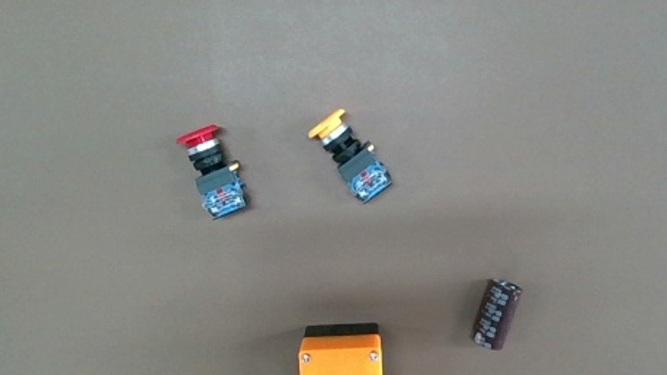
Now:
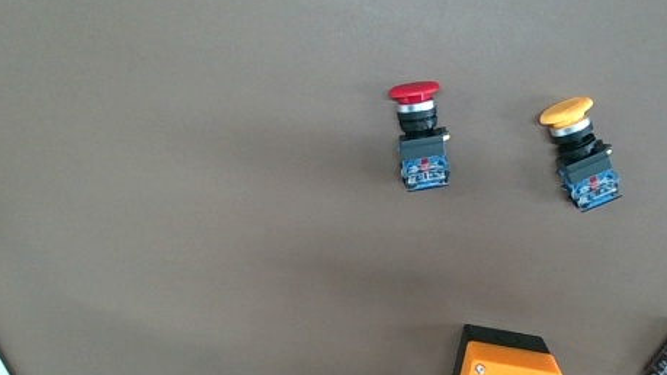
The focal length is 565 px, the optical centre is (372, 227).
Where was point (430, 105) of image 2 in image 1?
[212, 143]
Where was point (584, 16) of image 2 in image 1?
[324, 45]
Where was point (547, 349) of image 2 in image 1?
[376, 331]
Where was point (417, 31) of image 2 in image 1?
[193, 87]
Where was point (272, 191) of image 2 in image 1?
[108, 246]
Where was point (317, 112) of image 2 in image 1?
[129, 171]
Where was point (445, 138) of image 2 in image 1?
[232, 168]
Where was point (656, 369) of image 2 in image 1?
[478, 328]
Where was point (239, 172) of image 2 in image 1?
[76, 236]
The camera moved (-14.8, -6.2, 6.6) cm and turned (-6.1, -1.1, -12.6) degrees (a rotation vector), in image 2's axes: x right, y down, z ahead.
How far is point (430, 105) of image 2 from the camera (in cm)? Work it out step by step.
In image 1: (212, 143)
Lens distortion: small
Without the rotation = (212, 143) rotated by (6.1, 1.1, 12.6) degrees = (249, 49)
Disparity in x = 249 - 430 = -181 px
Pixels from centre = 249 - 372 = -123 px
Depth = (focal length * move right - pixels from centre * move ahead) / disparity = (565 * (-14.8) - (-123) * 6.6) / (-181) = (-8362 - (-811.8)) / (-181) = -7550.2 / (-181) = 41.7 cm
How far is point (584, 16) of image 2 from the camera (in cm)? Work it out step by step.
In image 1: (324, 45)
Lens distortion: small
Without the rotation = (324, 45) rotated by (6.1, 1.1, 12.6) degrees = (382, -29)
Disparity in x = 382 - 584 = -202 px
Pixels from centre = 382 - 372 = 10 px
Depth = (focal length * move right - pixels from centre * move ahead) / disparity = (565 * (-14.8) - 10 * 6.6) / (-202) = (-8362 - 66) / (-202) = -8428 / (-202) = 41.7 cm
